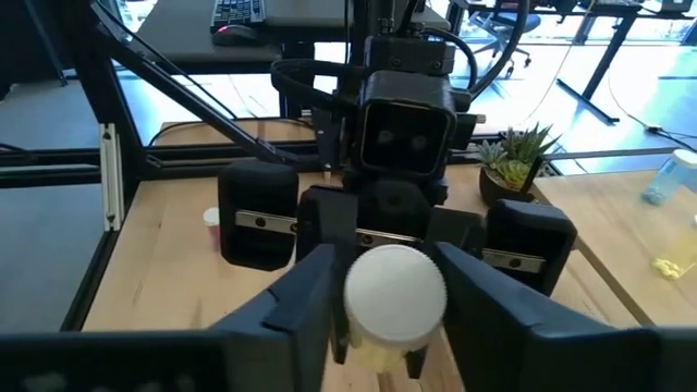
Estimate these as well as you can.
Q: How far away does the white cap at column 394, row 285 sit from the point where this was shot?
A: 8.8 centimetres
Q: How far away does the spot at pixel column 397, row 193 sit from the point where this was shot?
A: 18.9 centimetres
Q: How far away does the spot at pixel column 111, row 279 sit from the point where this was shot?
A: 43.7 centimetres
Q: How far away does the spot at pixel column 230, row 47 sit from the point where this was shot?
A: 87.9 centimetres
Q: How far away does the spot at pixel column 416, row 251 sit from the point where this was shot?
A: 9.3 centimetres
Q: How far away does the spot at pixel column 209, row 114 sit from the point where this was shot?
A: 52.6 centimetres
